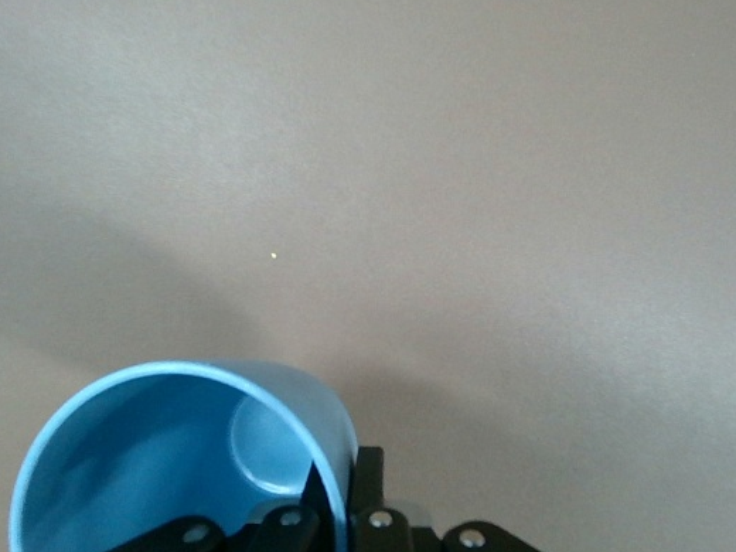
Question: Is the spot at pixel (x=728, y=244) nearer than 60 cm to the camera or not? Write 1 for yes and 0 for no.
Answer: 1

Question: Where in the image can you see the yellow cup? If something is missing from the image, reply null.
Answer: null

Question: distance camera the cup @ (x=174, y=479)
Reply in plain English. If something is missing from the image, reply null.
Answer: 18.9 cm, roughly.

